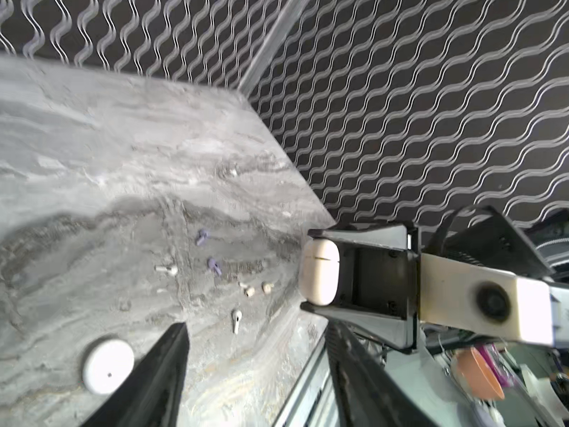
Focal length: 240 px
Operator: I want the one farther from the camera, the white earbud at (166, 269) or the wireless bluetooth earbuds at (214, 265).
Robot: the wireless bluetooth earbuds
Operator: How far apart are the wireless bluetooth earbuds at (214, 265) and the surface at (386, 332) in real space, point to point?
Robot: ~30.8 cm
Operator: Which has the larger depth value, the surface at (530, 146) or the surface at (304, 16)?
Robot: the surface at (304, 16)
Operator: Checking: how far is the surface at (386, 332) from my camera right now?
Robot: ~18.9 cm
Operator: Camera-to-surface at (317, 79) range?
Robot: ~77.3 cm
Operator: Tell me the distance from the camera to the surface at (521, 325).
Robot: ~14.3 cm
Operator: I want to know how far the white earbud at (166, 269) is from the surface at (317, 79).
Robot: ~70.3 cm
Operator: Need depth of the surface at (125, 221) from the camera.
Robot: ~35.8 cm
